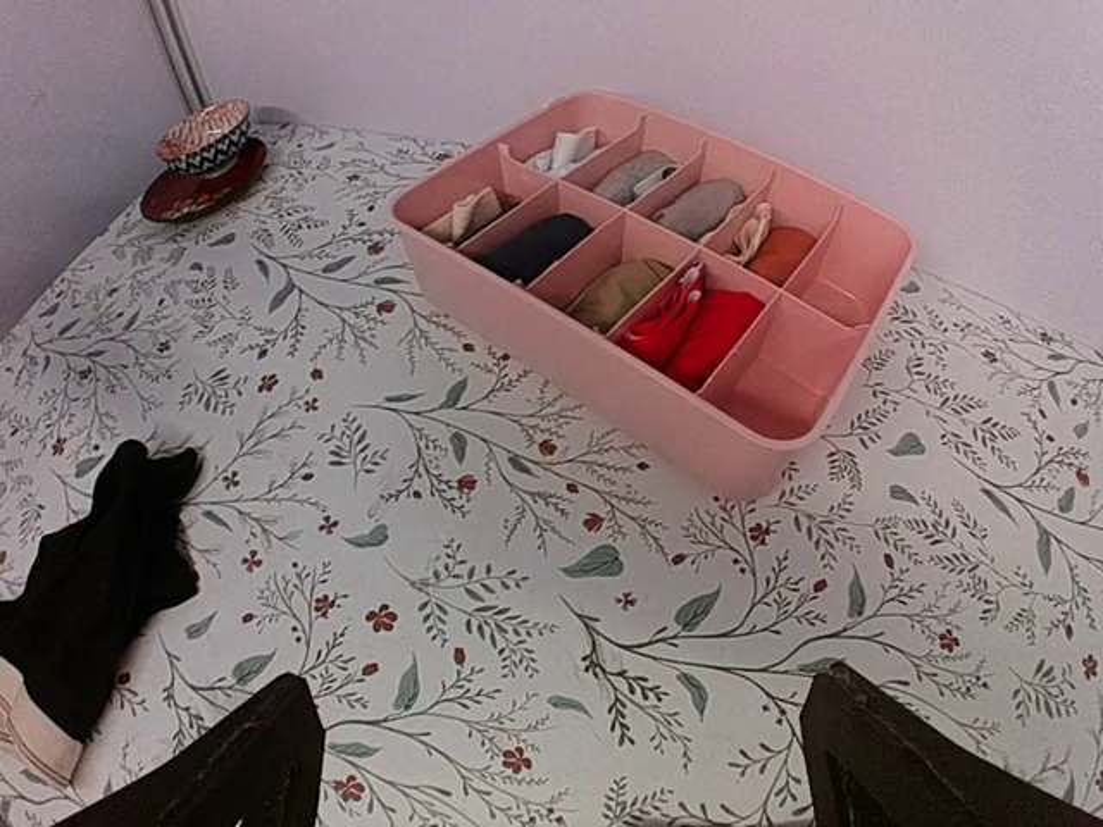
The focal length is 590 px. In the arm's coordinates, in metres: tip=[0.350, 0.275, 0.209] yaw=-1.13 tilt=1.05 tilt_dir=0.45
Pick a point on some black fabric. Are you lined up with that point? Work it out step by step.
Black fabric: at (105, 572)
Spot straight below the gripper: (571, 749)
Gap right in the picture ≈ -0.274 m
Gap up in the picture ≈ 0.068 m
Picture right, in the arm's axes = (cos(yaw), sin(yaw)) = (cos(-1.13), sin(-1.13)) = (0.427, -0.904)
Picture up, in the arm's axes = (-sin(yaw), cos(yaw)) = (0.904, 0.427)
Move = gap right × picture right + gap up × picture up = -0.274 × (0.427, -0.904) + 0.068 × (0.904, 0.427) = (-0.056, 0.277) m
New position = tip + move = (0.350, 0.275) + (-0.056, 0.277) = (0.294, 0.552) m
Distance to move = √((-0.056)² + 0.277²) = 0.283 m
Lined up (within 0.02 m)? 0.283 ≥ 0.02, so no
